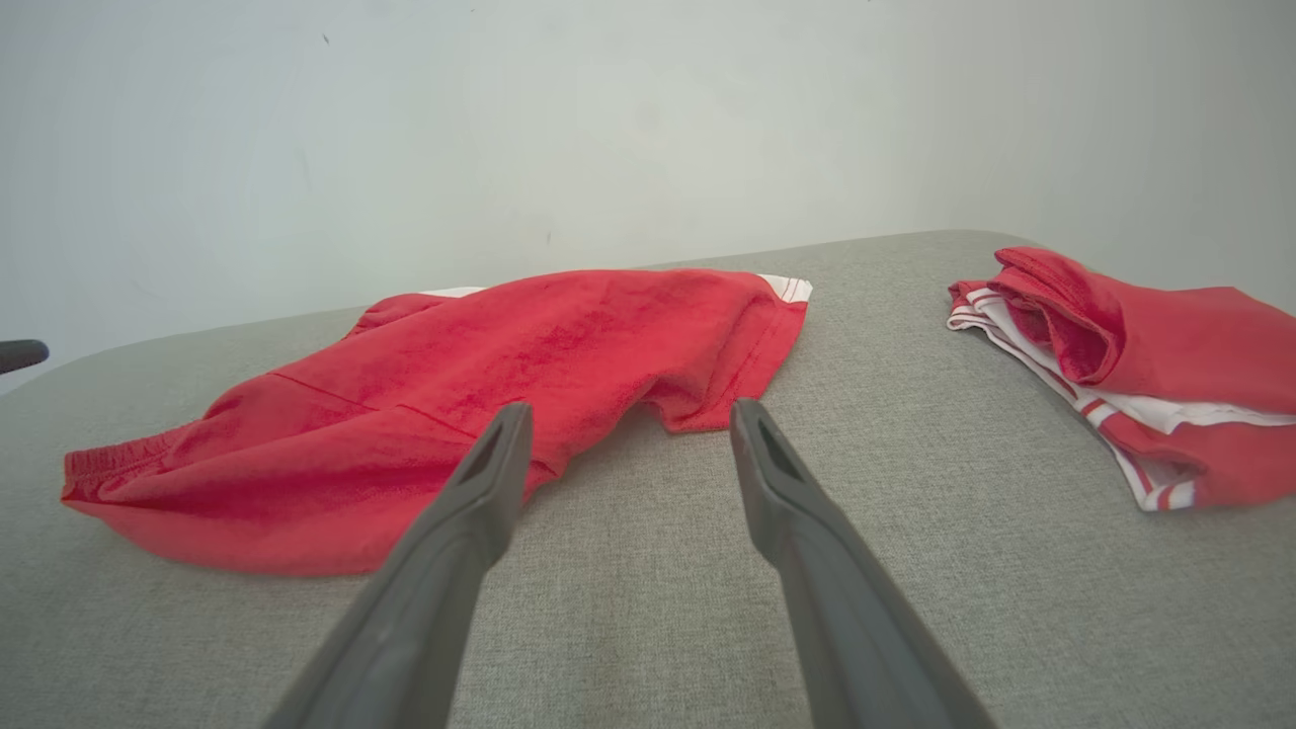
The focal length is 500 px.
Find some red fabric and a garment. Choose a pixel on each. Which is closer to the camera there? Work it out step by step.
Red fabric: pixel (280, 487), depth ≈ 22.8 cm
Garment: pixel (1203, 452), depth ≈ 18.0 cm
Comparison: 18.0 < 22.8
Closer to the camera: garment
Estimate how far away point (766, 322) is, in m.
0.298
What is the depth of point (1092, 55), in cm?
51.9
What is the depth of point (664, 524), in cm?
21.0
